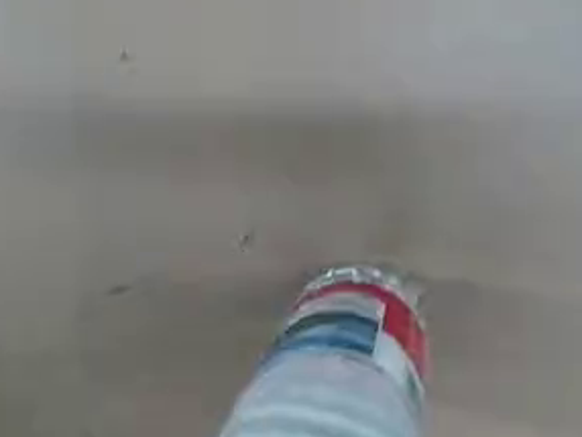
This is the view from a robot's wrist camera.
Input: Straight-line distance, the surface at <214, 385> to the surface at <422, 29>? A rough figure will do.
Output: approx 20 cm
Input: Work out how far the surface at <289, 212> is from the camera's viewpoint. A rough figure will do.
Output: It's roughly 37 cm from the lens.
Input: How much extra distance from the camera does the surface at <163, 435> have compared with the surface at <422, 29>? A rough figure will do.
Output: 6 cm, approximately.
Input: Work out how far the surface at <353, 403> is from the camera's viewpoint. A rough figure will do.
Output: Roughly 22 cm from the viewpoint.
